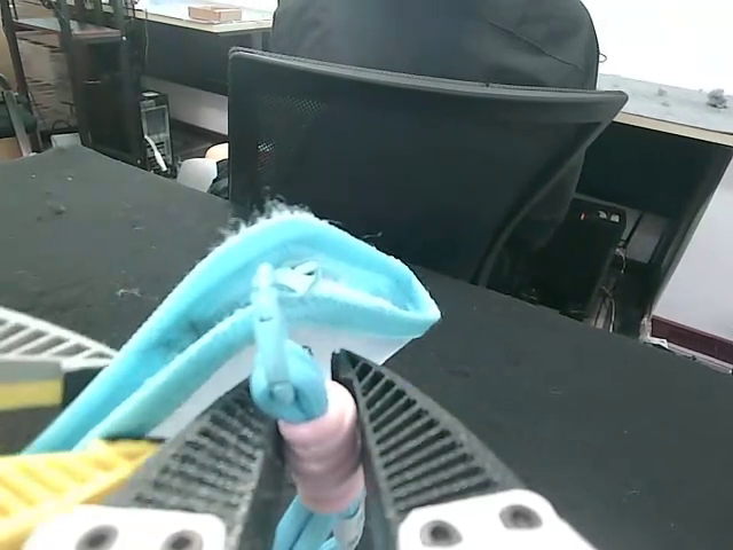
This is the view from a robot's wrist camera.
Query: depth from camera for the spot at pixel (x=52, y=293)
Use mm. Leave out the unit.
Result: 404
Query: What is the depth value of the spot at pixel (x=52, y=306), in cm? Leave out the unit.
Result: 39.3
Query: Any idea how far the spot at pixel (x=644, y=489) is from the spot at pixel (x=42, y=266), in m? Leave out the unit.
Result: 0.469
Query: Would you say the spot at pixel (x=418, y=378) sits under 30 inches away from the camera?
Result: Yes
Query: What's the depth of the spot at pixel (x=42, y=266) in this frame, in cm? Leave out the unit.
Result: 43.3
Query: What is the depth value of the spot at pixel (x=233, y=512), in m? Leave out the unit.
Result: 0.082
